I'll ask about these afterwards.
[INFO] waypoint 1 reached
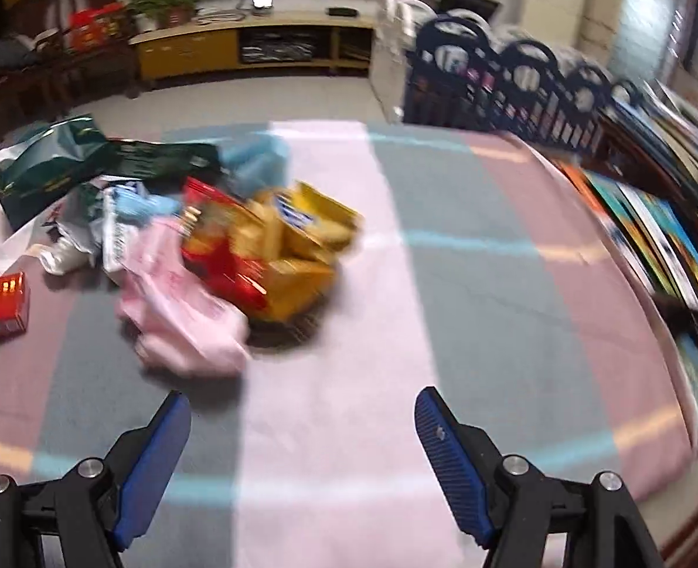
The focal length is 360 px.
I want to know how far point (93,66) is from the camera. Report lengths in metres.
1.792 m.

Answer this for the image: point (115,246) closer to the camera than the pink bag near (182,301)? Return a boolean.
False

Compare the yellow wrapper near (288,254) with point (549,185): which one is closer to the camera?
The yellow wrapper near (288,254).

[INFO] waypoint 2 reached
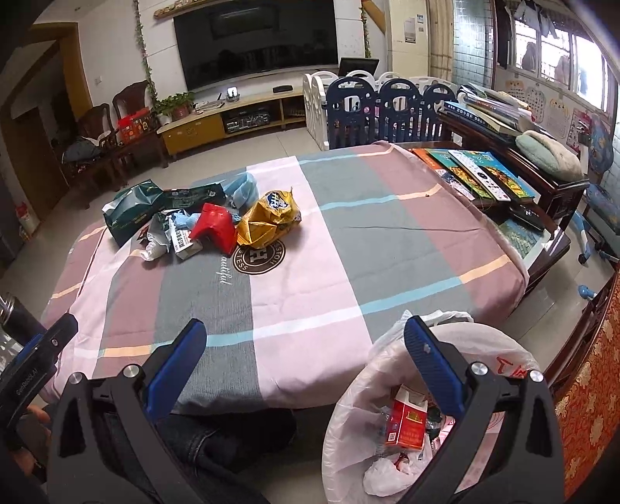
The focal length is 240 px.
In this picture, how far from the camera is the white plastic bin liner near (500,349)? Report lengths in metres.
0.196 m.

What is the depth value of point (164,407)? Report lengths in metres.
0.061 m.

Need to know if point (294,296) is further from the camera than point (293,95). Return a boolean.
False

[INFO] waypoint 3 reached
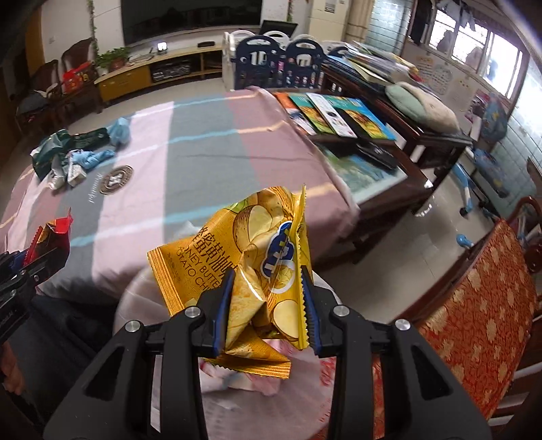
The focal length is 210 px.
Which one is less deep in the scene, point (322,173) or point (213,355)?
Point (213,355).

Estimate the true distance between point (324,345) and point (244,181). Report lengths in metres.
0.300 m.

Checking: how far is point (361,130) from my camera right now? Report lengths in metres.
0.410 m.

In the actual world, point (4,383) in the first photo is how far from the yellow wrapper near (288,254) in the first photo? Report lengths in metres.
0.257 m.

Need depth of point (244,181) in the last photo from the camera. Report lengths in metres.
0.336 m.

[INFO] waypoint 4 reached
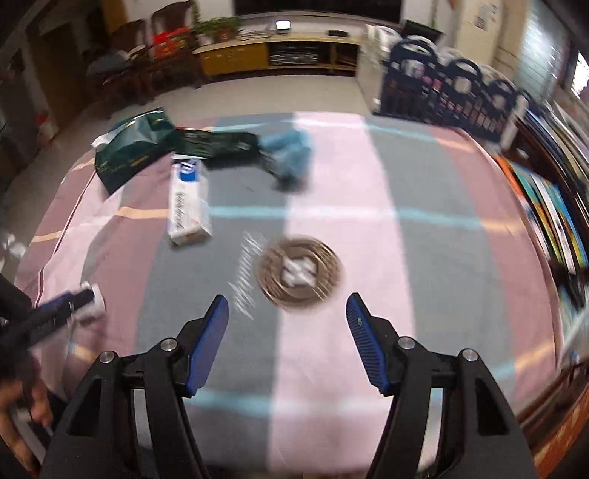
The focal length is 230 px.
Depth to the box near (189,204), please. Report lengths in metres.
0.253 m.

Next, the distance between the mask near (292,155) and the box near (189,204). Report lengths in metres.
0.135 m.

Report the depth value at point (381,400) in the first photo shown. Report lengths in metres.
0.225 m.

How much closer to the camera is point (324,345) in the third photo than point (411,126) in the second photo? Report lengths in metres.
1.452 m.

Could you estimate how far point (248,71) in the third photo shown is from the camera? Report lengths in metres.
1.287 m.

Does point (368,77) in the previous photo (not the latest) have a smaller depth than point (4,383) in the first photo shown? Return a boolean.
False

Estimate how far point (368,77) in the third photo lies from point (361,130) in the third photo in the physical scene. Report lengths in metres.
0.238 m.

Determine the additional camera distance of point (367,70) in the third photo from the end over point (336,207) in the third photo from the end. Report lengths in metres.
1.627 m.

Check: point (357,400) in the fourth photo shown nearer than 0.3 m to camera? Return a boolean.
True

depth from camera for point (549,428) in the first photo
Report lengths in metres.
0.219 m.

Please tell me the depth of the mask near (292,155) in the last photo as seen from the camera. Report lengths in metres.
0.258 m.

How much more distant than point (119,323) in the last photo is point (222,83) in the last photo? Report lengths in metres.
1.533 m.

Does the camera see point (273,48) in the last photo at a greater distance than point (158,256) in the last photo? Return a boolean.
True

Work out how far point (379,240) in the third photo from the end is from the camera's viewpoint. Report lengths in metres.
0.353 m.

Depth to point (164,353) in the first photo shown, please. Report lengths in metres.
0.192 m.

